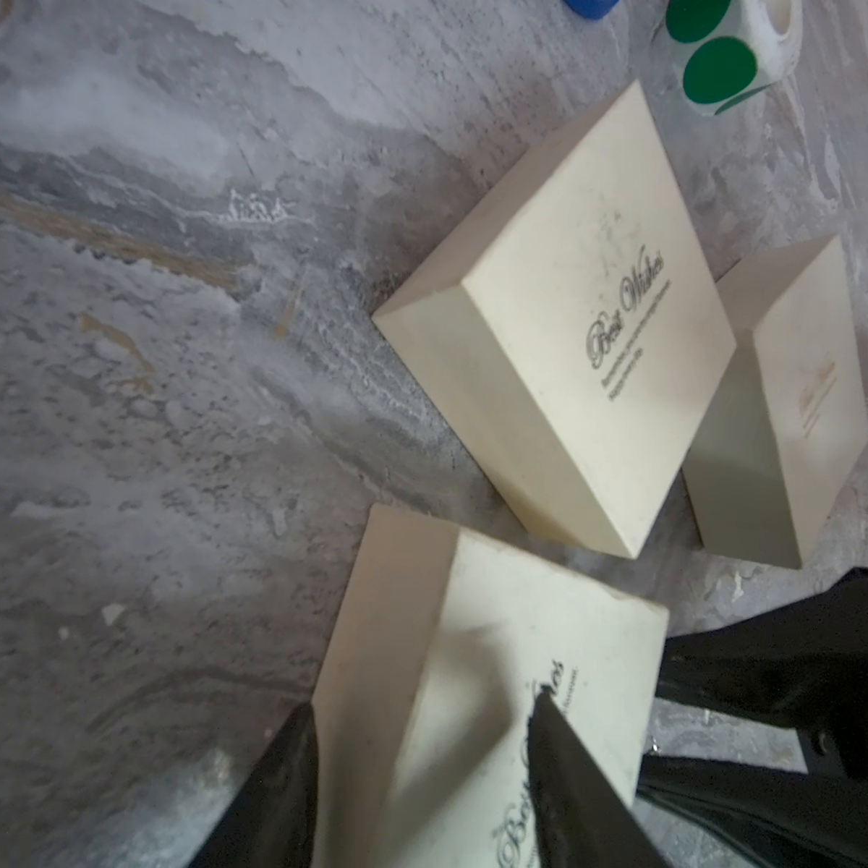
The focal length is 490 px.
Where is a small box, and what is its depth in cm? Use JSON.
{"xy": [467, 622], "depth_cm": 8.8}
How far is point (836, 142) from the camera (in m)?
0.29
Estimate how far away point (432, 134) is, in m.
0.13
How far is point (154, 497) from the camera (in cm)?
9.4
